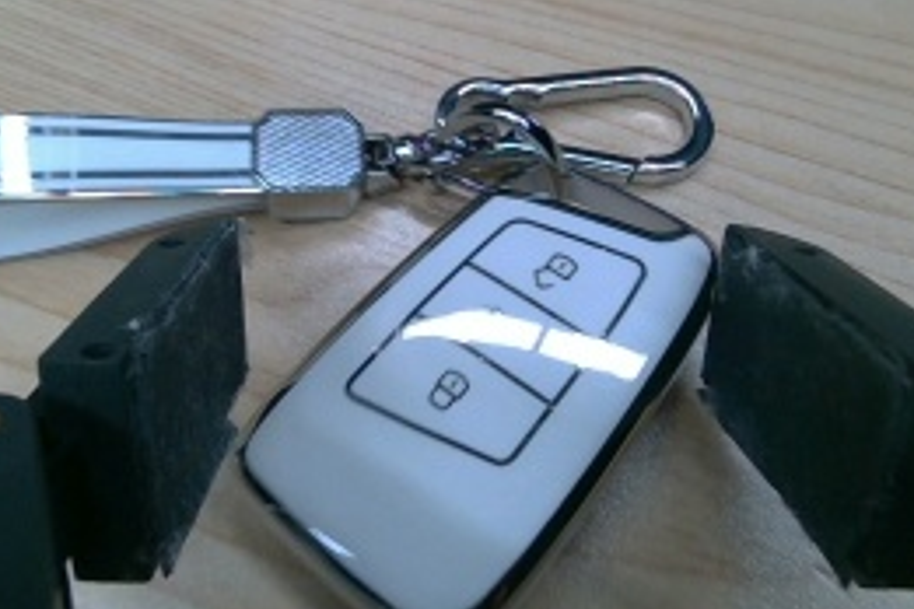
Measured against the chrome snap hook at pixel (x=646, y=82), the white car key fob falls to the left in the image.
Toward the chrome snap hook, the white car key fob must move in the image in this vertical direction: up.
